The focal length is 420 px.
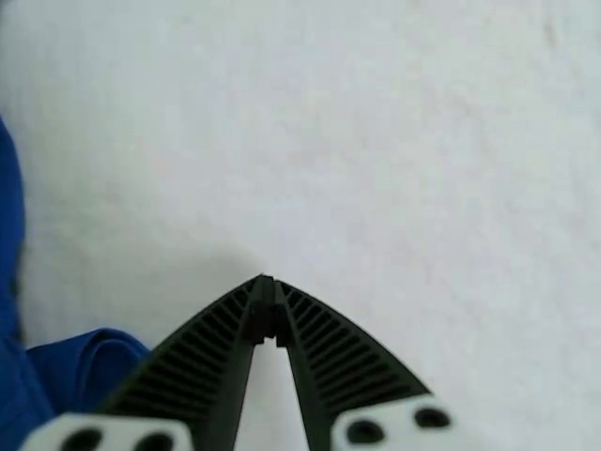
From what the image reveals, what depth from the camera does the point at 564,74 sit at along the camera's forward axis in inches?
5.88

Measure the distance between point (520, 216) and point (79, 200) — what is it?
164mm

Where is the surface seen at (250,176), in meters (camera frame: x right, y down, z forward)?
(-0.018, -0.018, 0.156)

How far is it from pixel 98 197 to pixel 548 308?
0.560 ft

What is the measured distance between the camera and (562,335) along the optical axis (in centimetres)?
15.3

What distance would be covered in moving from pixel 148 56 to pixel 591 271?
17.9 cm

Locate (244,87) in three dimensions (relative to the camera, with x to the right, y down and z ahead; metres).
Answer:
(-0.020, -0.051, 0.156)

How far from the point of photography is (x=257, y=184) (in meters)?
0.156

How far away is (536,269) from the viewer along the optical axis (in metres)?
0.154

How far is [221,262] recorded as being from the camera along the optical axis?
0.157 metres

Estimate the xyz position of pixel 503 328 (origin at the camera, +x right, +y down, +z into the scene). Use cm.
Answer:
(7.4, 3.7, 15.5)

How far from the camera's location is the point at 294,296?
12.0 cm

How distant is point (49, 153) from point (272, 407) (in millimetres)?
126

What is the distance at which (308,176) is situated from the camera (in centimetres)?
15.6

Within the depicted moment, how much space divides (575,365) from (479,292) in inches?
1.69

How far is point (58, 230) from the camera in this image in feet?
0.530

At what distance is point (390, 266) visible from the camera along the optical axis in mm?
156

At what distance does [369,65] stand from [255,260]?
81 millimetres
